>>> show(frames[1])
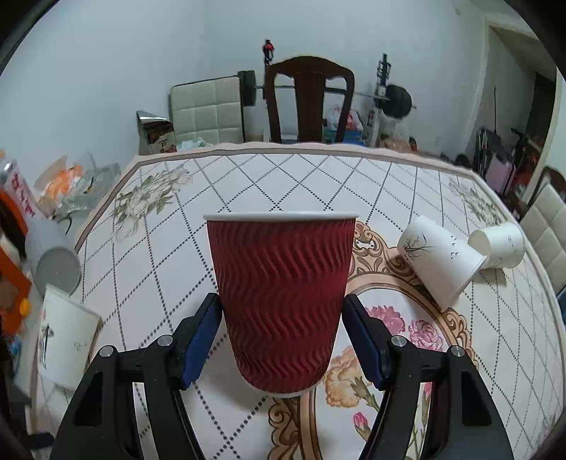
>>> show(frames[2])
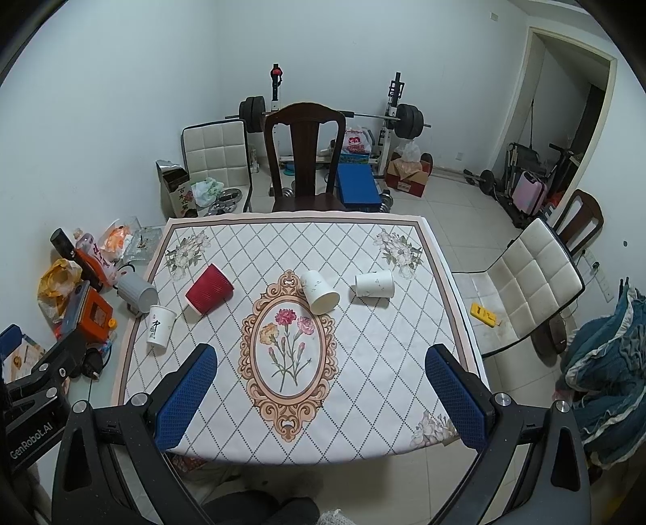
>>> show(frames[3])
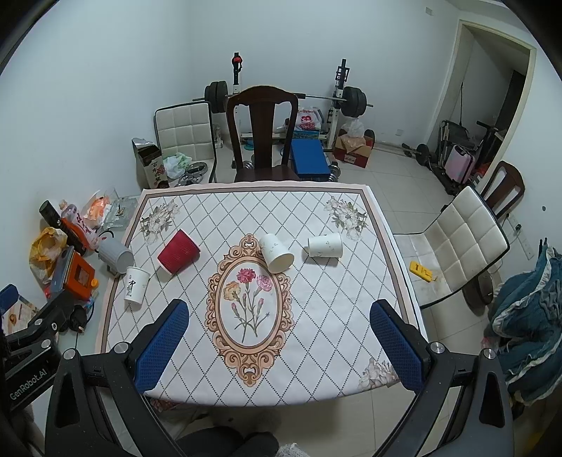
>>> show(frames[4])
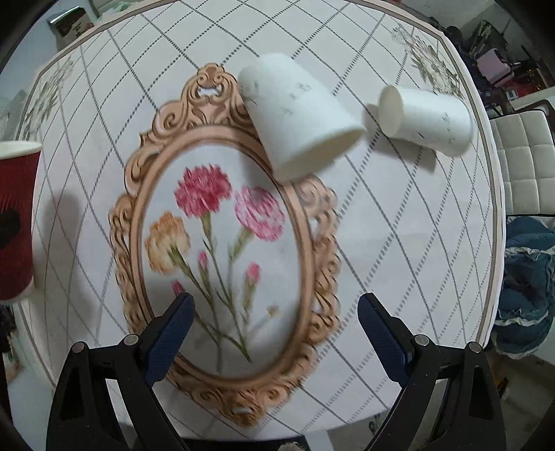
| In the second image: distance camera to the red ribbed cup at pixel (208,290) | 54.8 centimetres |
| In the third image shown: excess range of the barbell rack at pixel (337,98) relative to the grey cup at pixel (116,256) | 126.6 centimetres |
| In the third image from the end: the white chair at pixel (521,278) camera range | 87.3 centimetres |
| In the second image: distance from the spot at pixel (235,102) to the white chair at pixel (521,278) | 249.5 centimetres |
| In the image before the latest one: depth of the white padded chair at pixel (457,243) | 84.6 centimetres |
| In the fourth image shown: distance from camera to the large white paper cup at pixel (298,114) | 11.2 centimetres |
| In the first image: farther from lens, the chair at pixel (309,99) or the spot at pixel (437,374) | The chair at pixel (309,99) |
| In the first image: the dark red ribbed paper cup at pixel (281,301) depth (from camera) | 8.7 centimetres |
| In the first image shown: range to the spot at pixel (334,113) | 161.5 centimetres |
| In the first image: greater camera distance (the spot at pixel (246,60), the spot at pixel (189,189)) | The spot at pixel (246,60) |
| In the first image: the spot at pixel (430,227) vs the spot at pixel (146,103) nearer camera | The spot at pixel (430,227) |
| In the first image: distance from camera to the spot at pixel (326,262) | 8.6 centimetres |
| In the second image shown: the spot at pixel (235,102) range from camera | 177.9 centimetres |
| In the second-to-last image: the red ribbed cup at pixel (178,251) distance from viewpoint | 53.4 centimetres |
